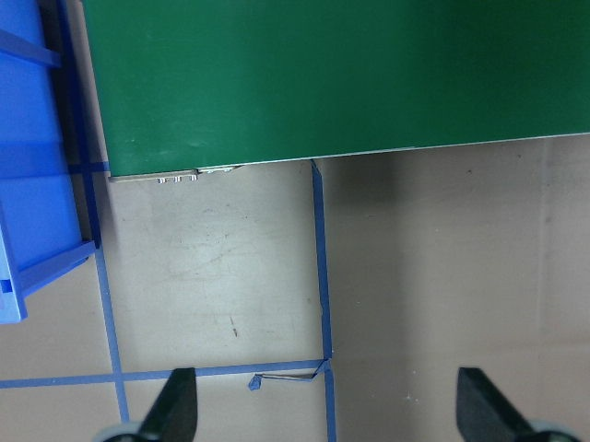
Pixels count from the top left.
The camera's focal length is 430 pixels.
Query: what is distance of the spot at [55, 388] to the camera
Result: approximately 48.4 centimetres
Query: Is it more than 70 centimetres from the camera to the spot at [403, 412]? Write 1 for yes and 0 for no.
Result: 0
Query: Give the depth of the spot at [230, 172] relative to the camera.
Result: approximately 44.3 centimetres
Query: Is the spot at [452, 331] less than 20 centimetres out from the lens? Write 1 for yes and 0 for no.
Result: 0
